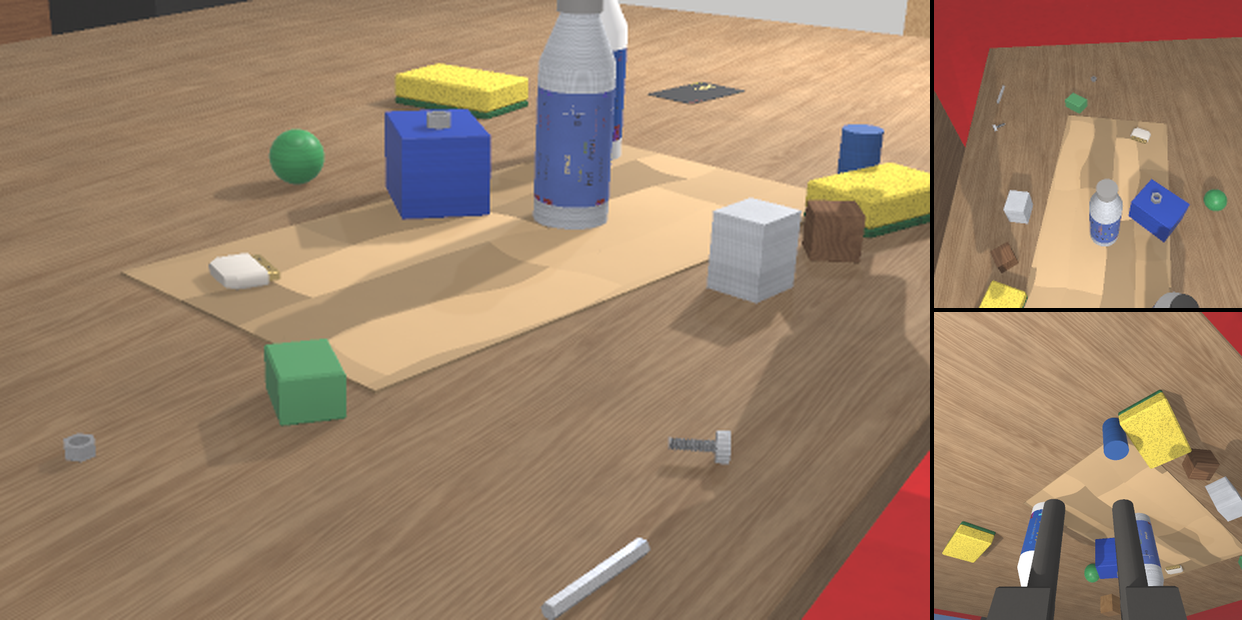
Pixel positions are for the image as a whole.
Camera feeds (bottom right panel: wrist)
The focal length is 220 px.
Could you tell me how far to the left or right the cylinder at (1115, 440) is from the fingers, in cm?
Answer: 2.7 centimeters to the right
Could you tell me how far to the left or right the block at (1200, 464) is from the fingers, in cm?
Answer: 14.4 centimeters to the right
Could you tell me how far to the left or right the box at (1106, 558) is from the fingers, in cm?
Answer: 2.9 centimeters to the right
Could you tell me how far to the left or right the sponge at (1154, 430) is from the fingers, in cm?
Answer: 7.5 centimeters to the right
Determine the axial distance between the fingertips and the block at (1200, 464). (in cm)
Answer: roughly 12.0 centimeters
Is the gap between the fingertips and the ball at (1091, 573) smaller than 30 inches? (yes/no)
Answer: yes
